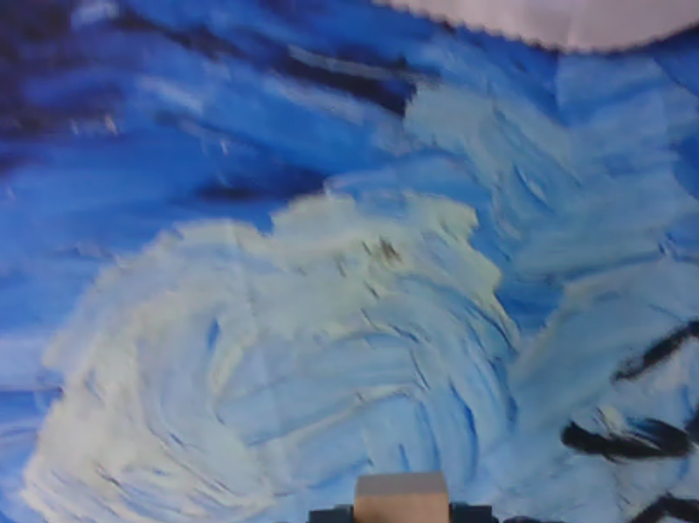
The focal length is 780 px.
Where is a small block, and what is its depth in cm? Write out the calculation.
Pixel: (403, 510)
Edge pixels: (354, 512), (449, 510)
Size in pixels = √((449 - 354)² + (512 - 510)²) = 95 px
Real size ≈ 1.7 cm
Distance from the camera = focal length × real size / size in pixels = 780 × 1.7 / 95 = 14.0 cm
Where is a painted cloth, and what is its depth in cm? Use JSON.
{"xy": [254, 363], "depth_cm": 33.9}
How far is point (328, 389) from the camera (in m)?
0.340
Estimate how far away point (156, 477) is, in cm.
34.2
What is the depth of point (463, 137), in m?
0.332
